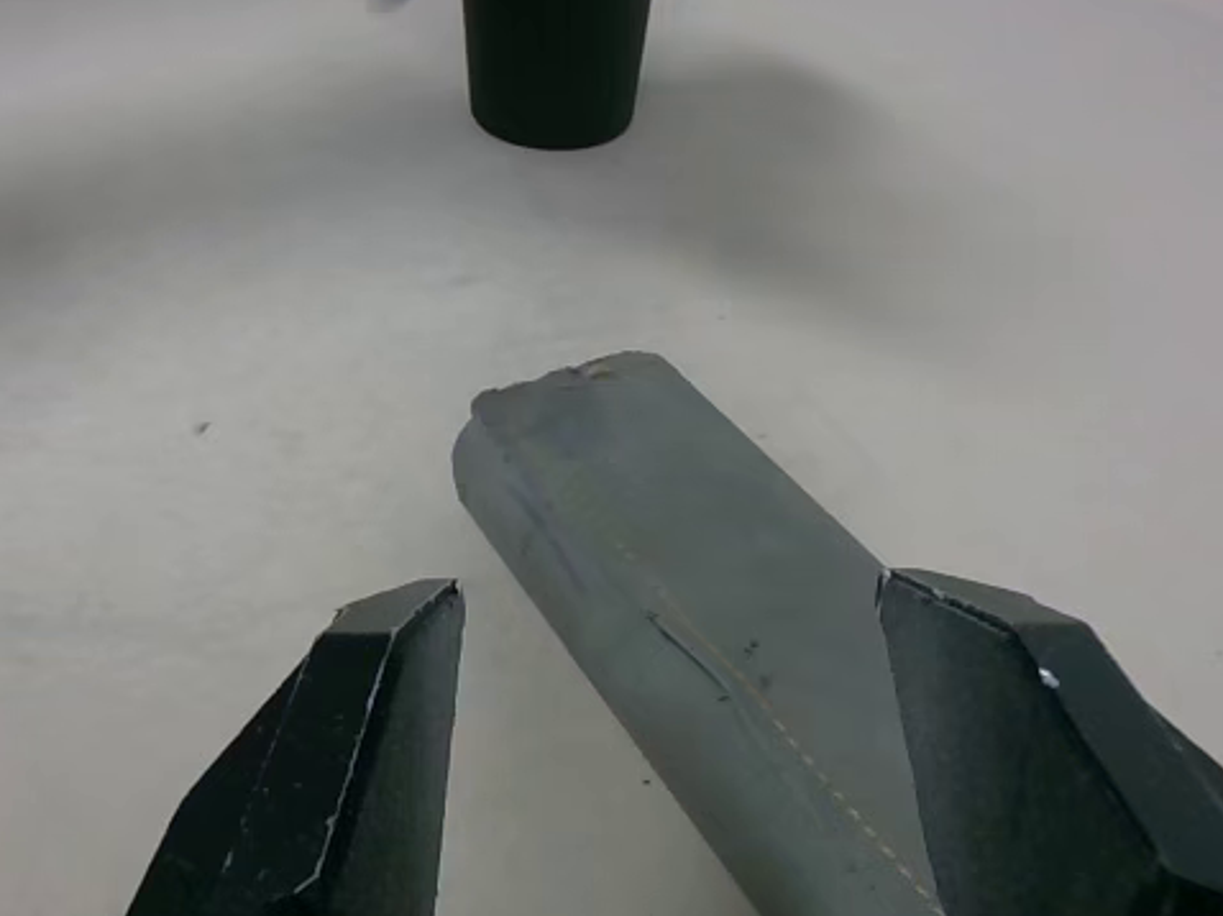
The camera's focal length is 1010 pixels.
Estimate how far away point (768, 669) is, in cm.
15.3
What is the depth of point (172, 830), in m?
0.066
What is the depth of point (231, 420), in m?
0.234
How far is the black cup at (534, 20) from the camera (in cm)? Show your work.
Physical size ≈ 5.8 cm
Endpoints: (464, 20), (648, 20)
Apparent size = 648 - 464 = 184 px
Depth = focal length · physical size / apparent size = 1010 · 5.8 / 184 = 31.8 cm
